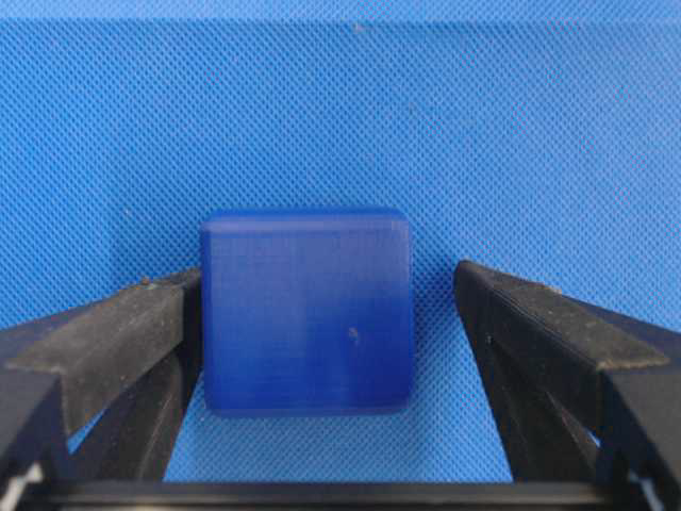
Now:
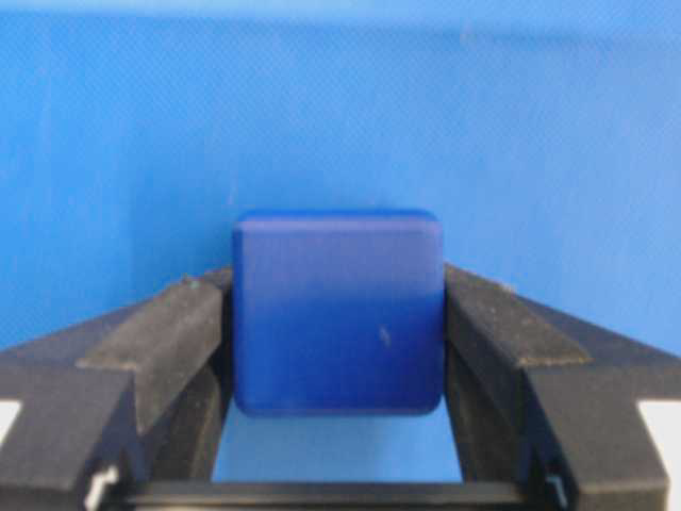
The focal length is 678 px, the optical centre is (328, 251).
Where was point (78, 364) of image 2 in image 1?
on the gripper
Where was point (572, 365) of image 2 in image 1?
on the gripper
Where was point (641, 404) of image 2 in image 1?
moved
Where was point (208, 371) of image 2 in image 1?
on the gripper
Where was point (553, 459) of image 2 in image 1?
on the gripper
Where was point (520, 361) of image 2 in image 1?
on the gripper
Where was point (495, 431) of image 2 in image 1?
on the gripper
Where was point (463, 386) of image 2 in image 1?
on the gripper
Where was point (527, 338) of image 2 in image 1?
on the gripper
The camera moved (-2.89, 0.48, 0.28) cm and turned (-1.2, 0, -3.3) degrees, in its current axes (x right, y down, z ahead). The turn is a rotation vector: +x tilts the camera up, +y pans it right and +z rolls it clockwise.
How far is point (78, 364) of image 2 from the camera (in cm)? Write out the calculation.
In image 1: it moves with the camera, so can't triangulate
Depth ≈ 9.6 cm
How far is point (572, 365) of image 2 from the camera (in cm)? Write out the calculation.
In image 1: it moves with the camera, so can't triangulate
Depth ≈ 9.3 cm
